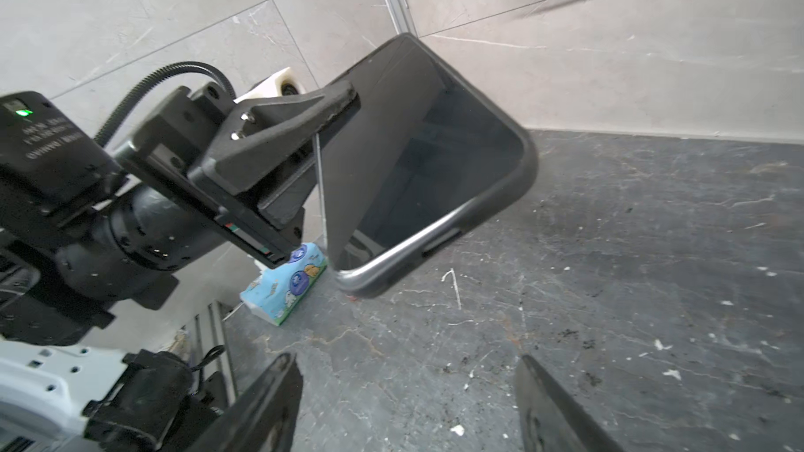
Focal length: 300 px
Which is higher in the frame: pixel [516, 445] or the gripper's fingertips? the gripper's fingertips
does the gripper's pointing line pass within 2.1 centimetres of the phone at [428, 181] no
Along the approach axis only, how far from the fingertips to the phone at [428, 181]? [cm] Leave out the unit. 2.6
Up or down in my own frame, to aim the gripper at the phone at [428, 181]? up
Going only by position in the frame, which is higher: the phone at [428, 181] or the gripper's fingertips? the phone at [428, 181]
